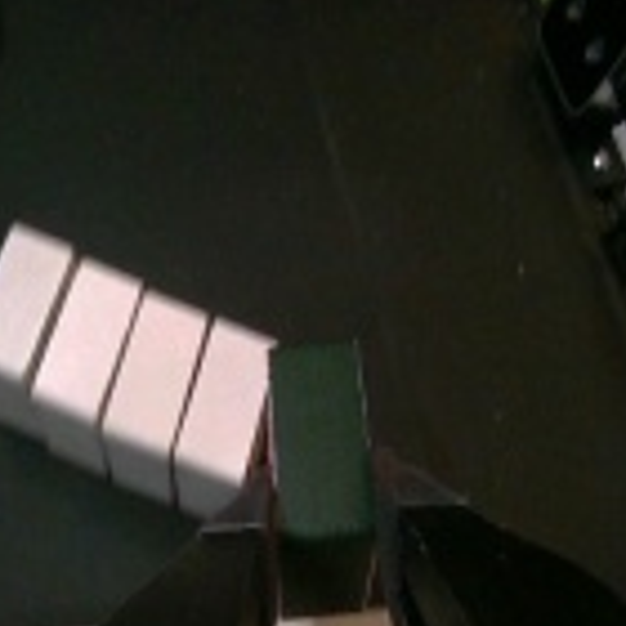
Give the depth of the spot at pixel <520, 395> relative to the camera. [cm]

I'd estimate 30.4 cm.

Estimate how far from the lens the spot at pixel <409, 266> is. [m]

Close to 0.324 m.

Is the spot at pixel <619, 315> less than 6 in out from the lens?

no

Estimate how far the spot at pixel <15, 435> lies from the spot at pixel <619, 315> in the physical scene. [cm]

The distance is about 26.6 cm.

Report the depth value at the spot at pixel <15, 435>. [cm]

It's 27.0 cm away.

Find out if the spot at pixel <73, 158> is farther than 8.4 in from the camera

yes

